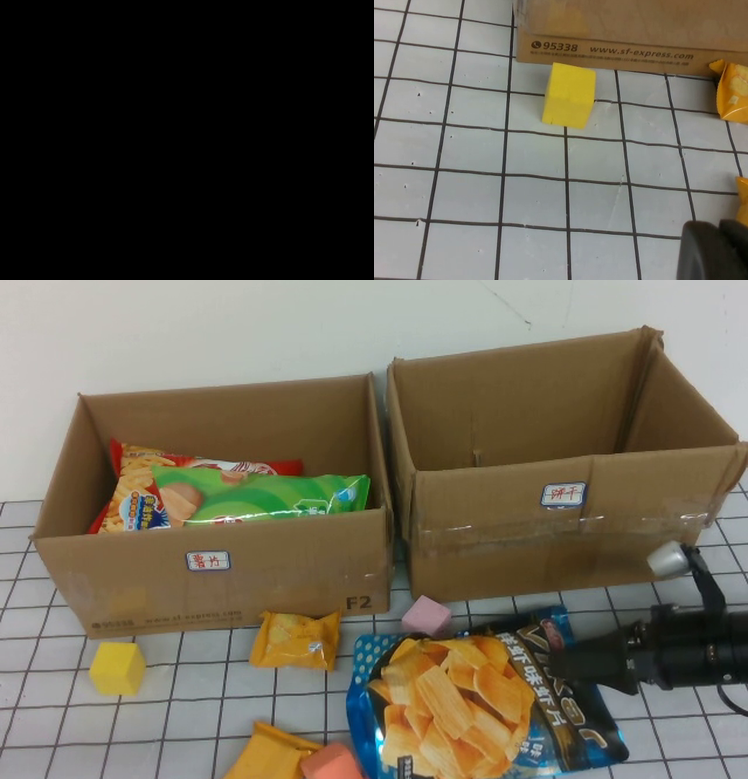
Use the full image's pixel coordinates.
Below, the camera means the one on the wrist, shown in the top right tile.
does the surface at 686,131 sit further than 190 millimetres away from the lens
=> Yep.
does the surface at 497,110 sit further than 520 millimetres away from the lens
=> Nope.
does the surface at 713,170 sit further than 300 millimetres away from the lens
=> Yep.
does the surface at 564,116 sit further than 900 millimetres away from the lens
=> Nope.
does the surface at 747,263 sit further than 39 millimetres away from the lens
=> Yep.
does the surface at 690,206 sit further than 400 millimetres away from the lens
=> Nope.
